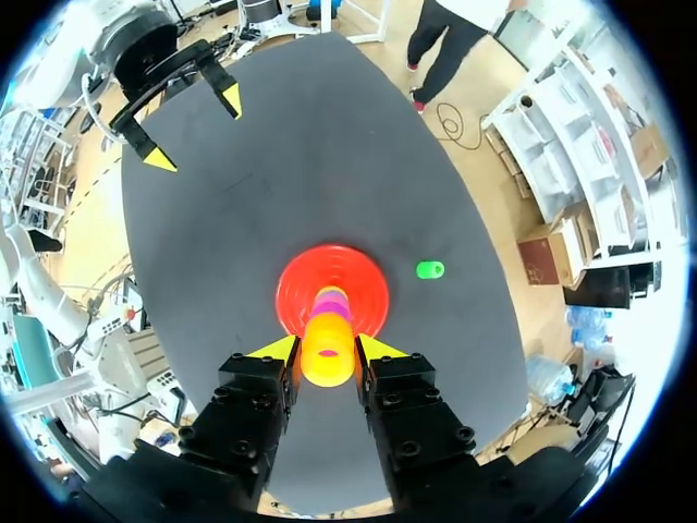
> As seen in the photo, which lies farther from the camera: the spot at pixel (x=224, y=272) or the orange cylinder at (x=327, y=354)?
the spot at pixel (x=224, y=272)
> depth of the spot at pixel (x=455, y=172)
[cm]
38.0cm
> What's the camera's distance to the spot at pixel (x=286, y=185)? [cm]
37.1cm
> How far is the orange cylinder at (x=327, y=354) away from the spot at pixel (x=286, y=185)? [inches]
12.8in
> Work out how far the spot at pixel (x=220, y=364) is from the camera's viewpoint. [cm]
34.5cm
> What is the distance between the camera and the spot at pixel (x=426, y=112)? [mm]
1171mm
